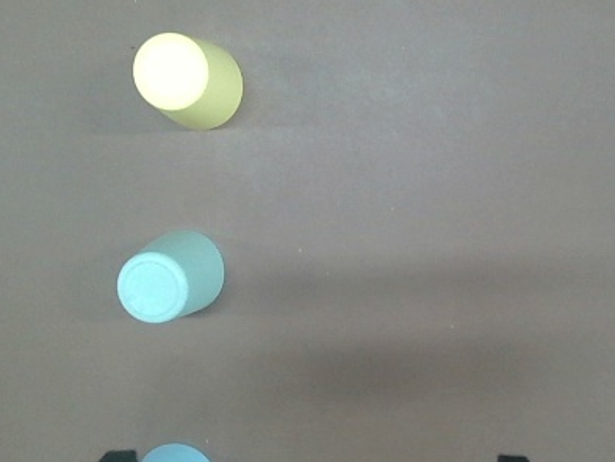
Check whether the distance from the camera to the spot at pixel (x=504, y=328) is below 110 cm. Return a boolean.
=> true
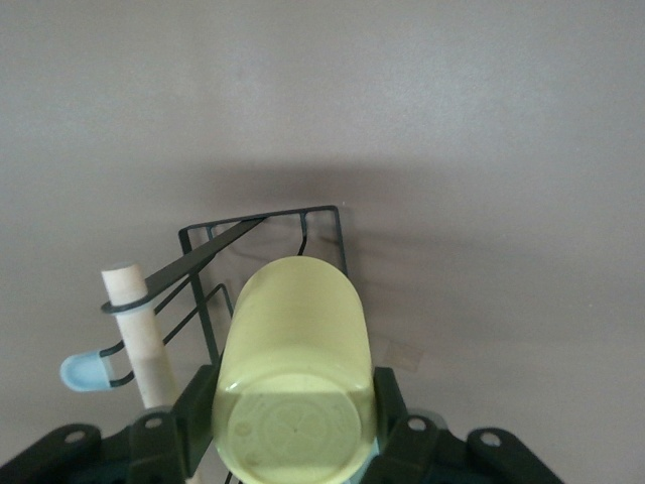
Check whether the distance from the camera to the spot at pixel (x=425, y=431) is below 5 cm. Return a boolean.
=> false
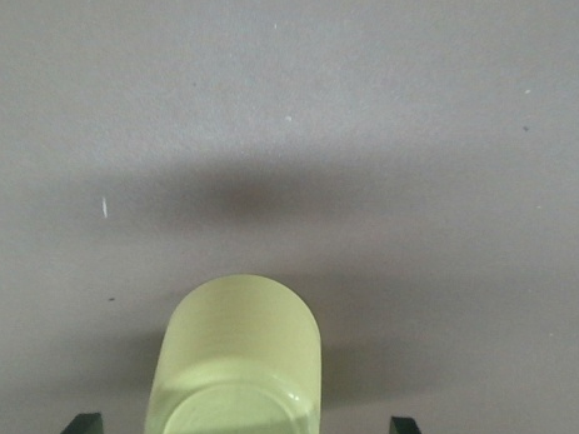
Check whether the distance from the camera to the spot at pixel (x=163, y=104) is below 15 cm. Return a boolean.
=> false
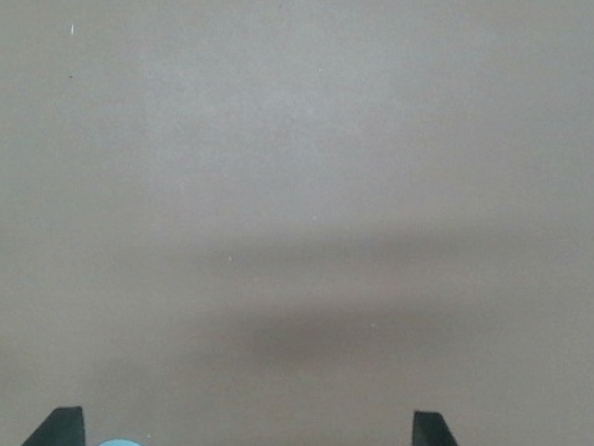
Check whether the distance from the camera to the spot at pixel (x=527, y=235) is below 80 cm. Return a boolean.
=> true
